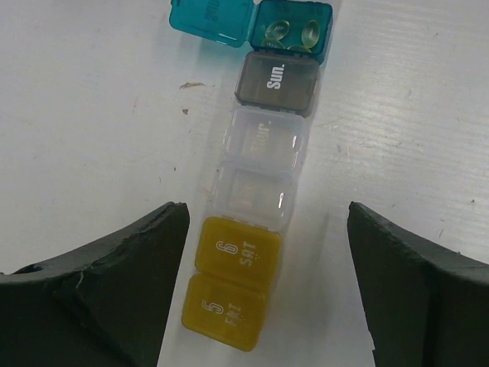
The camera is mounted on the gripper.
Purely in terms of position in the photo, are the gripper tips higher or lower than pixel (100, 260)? The gripper tips are higher in the photo.
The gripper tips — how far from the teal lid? Close to 4.1 in.
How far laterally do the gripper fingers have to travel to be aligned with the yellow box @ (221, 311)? 0.8 in left, more or less.
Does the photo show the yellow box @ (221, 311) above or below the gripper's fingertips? In the photo, the yellow box @ (221, 311) is below the gripper's fingertips.
